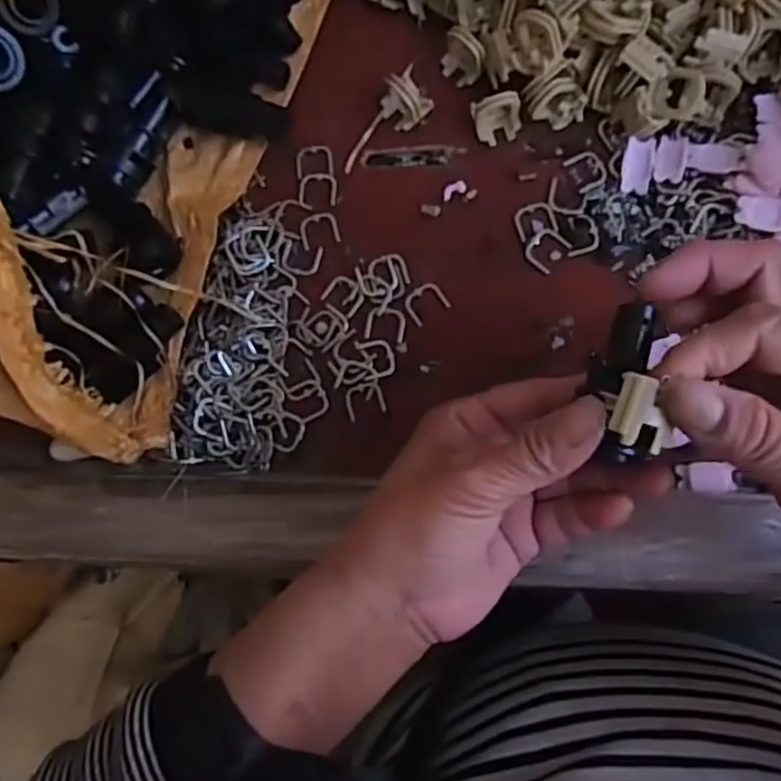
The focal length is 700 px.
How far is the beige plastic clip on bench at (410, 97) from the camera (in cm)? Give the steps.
Opposite edges: (390, 74), (417, 123)
Actual size ~ 2.7 cm
Apparent size = sqrt((417 - 390)**2 + (123 - 74)**2) = 56 px
Depth = focal length * actual size / apparent size = 700 * 2.7 / 56 = 33.8 cm
